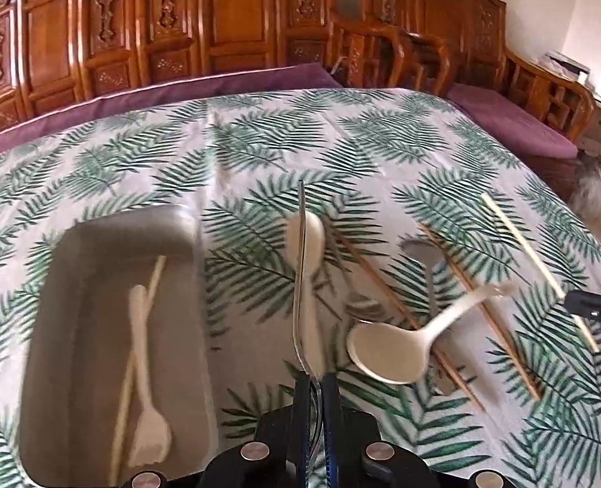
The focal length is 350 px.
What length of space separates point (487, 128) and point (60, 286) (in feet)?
3.333

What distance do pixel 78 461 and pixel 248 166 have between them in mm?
353

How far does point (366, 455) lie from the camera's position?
0.232 ft

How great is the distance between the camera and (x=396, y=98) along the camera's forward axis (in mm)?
655

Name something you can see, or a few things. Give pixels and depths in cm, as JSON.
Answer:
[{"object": "metal fork", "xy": [298, 272], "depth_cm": 28.6}, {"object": "chopstick", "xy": [123, 411], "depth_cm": 19.2}, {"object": "pale ladle", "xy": [403, 340], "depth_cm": 23.5}, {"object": "grey tray", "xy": [197, 322], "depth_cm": 25.0}, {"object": "pale spoon", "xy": [313, 244], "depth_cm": 30.0}, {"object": "metal spoon", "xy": [423, 255], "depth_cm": 31.6}]

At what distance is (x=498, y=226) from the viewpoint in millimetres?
364

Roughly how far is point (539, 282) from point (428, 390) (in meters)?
0.192

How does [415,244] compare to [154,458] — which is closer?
[154,458]

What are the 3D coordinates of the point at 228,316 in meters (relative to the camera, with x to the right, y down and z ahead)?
(-0.055, 0.054, 0.256)

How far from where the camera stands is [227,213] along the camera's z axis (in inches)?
13.64

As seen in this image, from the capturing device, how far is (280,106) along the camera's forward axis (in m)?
0.568

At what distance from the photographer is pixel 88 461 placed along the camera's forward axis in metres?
0.163

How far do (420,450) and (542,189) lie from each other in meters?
0.464

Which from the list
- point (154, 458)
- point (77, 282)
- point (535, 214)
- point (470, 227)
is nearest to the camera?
point (154, 458)

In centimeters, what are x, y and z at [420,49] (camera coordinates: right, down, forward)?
(31.3, -54.1, 80.9)

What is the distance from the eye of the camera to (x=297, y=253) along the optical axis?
11.60 inches

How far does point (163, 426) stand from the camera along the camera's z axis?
0.185 meters

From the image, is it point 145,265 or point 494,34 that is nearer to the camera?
point 145,265
